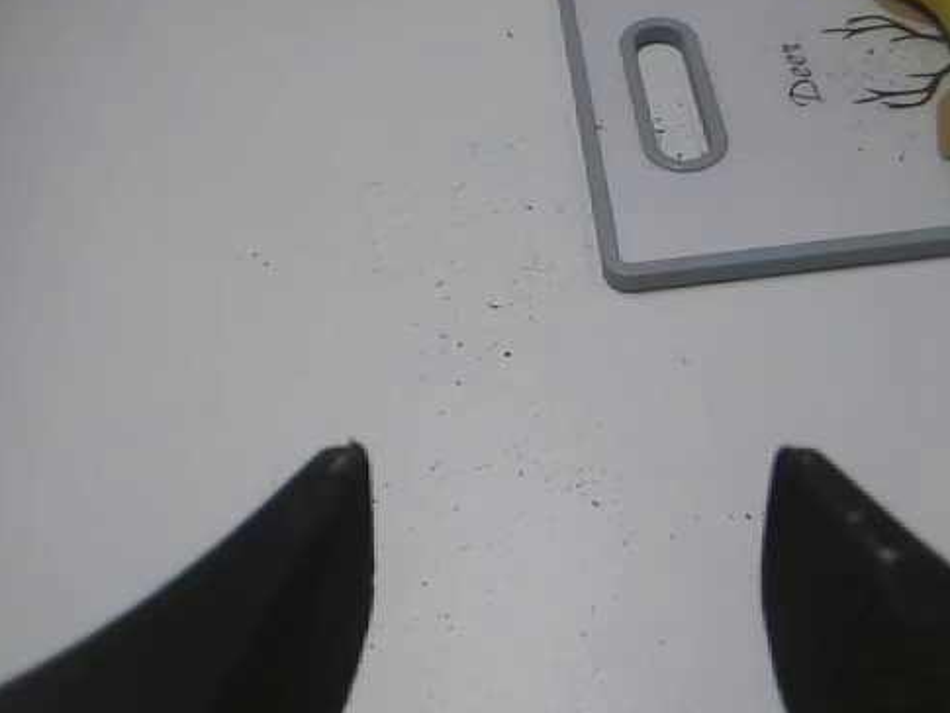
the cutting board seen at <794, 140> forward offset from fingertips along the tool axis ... 0.340 m
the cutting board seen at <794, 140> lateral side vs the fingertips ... Right
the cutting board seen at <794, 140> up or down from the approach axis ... Down
